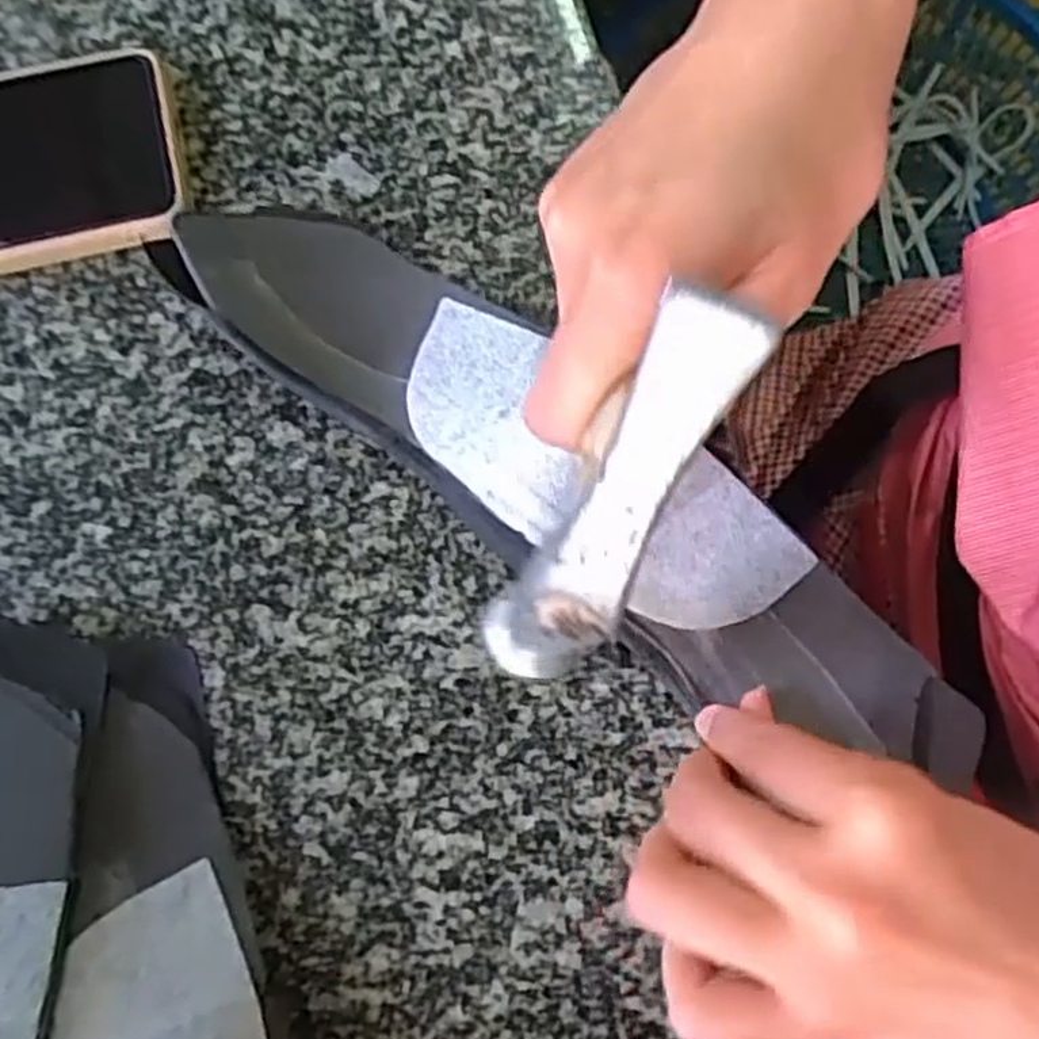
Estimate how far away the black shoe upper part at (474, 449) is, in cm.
31.8
